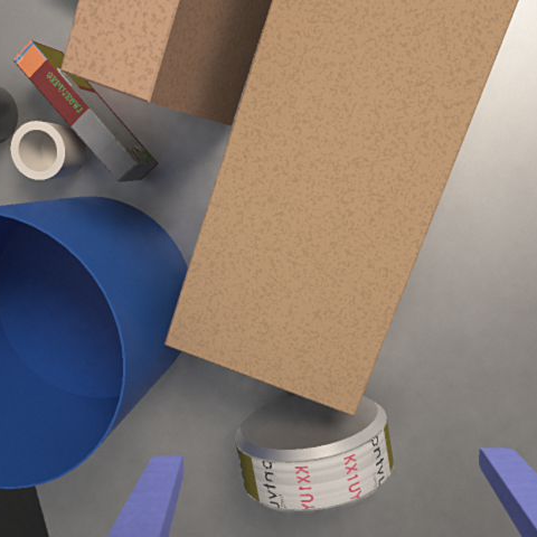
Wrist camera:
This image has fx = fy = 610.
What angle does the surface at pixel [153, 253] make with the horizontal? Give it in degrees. About 90°.
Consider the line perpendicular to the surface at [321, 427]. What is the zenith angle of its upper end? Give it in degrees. About 90°.
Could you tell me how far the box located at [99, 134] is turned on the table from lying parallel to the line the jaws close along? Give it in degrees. About 50°.
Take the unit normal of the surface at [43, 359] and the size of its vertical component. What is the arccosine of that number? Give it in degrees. About 0°.
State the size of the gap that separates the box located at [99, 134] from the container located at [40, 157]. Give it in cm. About 1 cm.
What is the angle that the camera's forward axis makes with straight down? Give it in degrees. About 13°.
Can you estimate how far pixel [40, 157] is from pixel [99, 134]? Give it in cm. About 6 cm.
